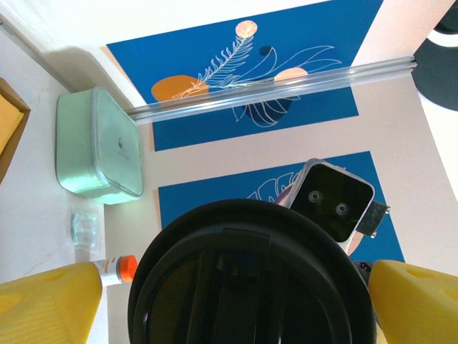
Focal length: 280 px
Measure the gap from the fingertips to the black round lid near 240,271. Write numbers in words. one centimetre
